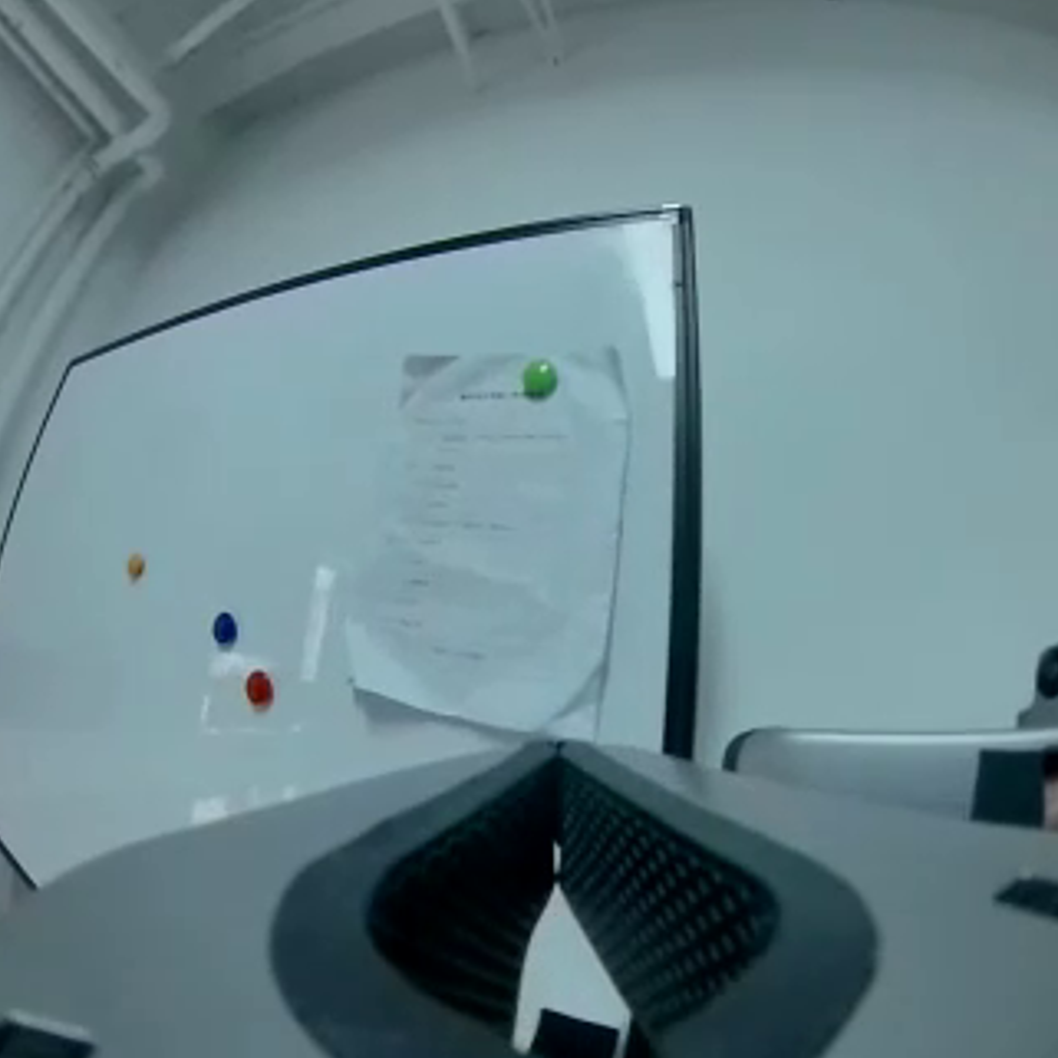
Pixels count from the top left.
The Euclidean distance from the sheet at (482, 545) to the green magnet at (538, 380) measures 0.146 metres.
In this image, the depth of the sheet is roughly 0.377 metres.
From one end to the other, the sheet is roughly 0.302 metres.
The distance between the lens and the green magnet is 0.412 metres.
